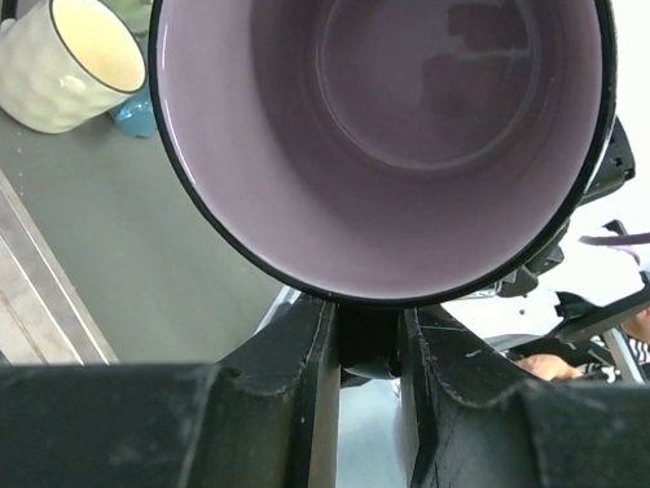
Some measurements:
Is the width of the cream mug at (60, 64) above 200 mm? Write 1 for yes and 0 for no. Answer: 0
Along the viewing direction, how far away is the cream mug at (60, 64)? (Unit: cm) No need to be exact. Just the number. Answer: 36
